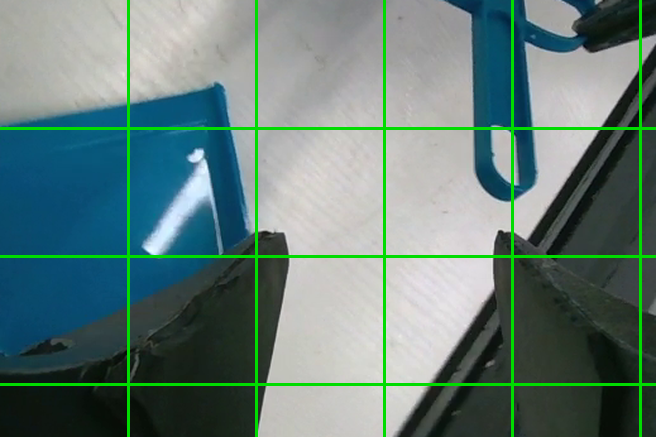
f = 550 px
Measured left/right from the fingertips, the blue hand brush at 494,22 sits 3.6 centimeters right.
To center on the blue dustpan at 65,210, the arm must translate left.
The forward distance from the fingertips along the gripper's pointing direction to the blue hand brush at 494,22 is 8.7 centimeters.
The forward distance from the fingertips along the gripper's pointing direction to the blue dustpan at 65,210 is 5.6 centimeters.
